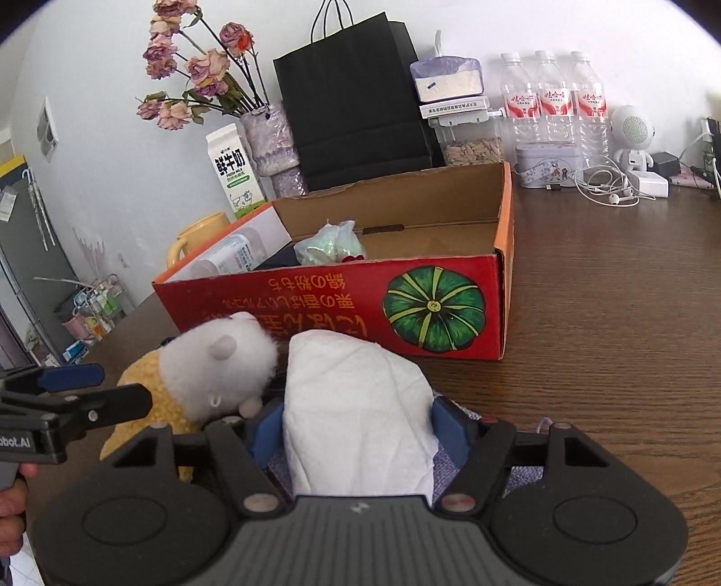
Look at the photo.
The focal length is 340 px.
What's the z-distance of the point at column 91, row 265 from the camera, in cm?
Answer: Depth: 162.5 cm.
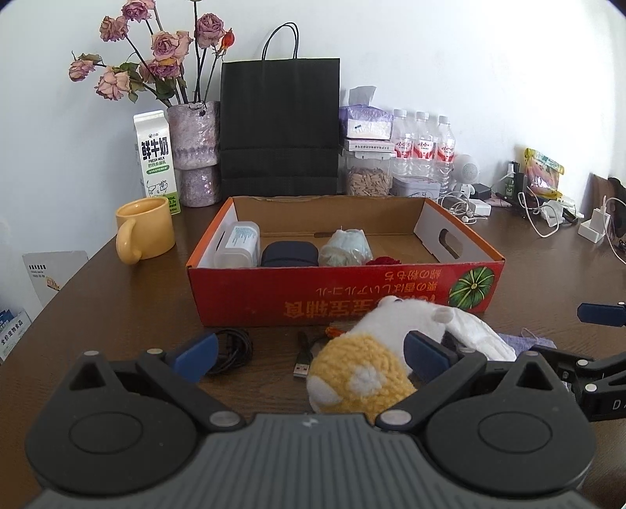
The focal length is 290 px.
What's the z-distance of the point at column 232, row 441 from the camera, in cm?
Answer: Depth: 5.0 cm.
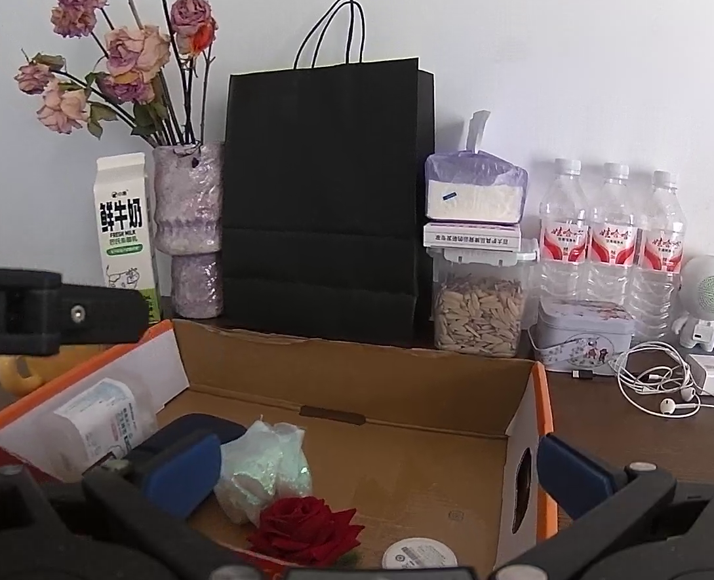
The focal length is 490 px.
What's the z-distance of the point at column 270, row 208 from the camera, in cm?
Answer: Depth: 58.2 cm.
